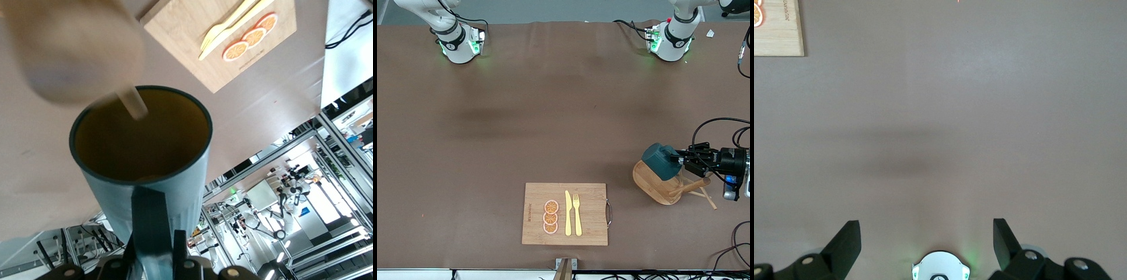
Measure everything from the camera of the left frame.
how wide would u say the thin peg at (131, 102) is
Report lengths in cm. 1.3
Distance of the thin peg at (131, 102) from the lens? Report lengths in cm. 17.3
